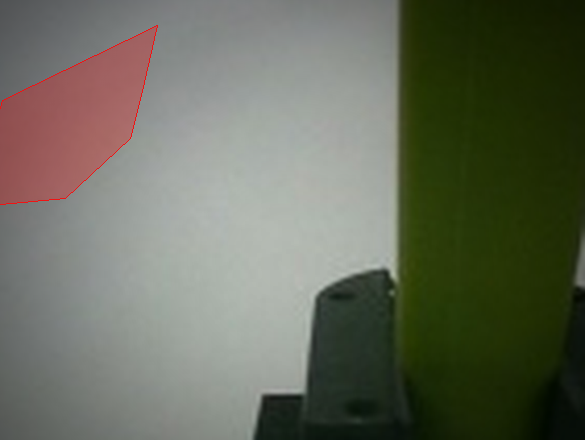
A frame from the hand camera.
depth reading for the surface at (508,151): 69 mm
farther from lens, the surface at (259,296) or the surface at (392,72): the surface at (392,72)
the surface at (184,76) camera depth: 300 mm
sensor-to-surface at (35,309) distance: 237 mm
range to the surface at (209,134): 281 mm
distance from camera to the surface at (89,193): 265 mm
